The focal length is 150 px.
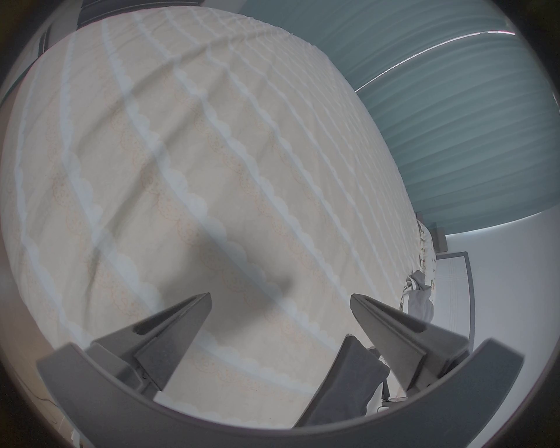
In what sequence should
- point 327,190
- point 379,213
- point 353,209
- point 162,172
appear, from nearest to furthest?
point 162,172, point 327,190, point 353,209, point 379,213

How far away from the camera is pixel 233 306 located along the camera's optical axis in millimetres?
124

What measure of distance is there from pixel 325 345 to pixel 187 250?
22.4 centimetres

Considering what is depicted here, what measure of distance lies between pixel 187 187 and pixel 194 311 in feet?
0.33

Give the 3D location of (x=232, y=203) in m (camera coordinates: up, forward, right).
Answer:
(0.020, 0.143, -0.045)

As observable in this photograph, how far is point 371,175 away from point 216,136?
43.5 centimetres

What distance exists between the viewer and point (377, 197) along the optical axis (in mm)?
393

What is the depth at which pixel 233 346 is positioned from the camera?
0.373ft

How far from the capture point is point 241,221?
0.479 feet

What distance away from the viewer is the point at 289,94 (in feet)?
0.78

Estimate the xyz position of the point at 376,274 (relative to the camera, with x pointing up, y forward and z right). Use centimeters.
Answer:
(-11.8, 30.8, 22.8)

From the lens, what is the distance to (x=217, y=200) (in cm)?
13.4

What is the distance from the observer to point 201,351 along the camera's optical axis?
0.318 feet

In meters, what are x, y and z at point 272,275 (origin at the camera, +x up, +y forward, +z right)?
(-0.054, 0.154, -0.007)

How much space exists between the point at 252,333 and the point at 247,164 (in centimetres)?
17.6

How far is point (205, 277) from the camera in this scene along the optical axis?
116mm

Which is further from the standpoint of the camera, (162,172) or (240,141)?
(240,141)

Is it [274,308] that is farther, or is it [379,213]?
[379,213]

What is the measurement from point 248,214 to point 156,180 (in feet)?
0.30

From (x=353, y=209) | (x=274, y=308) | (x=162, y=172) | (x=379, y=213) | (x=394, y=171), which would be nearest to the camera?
(x=162, y=172)

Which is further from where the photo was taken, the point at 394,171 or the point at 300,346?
the point at 394,171

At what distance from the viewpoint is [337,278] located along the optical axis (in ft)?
0.71

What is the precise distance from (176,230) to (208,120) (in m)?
0.12
